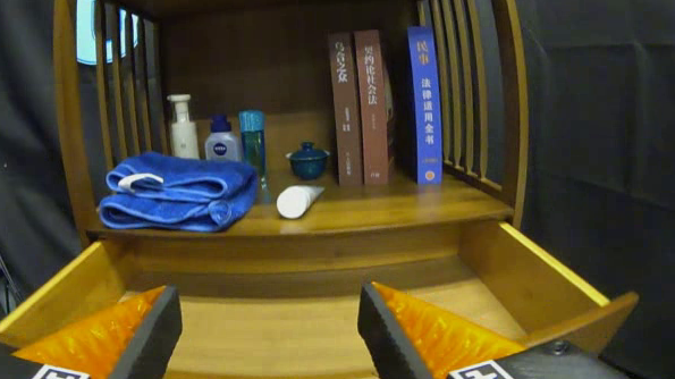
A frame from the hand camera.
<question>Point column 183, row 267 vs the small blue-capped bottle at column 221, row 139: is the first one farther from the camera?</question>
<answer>No</answer>
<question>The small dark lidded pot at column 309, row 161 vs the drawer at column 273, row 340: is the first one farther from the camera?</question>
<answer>Yes</answer>
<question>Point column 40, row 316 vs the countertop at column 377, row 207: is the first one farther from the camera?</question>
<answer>No</answer>
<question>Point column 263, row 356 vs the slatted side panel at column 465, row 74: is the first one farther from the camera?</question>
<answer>No</answer>
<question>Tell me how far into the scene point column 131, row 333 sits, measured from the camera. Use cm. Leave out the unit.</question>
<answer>9.9</answer>
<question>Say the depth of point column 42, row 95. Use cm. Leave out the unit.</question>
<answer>87.2</answer>
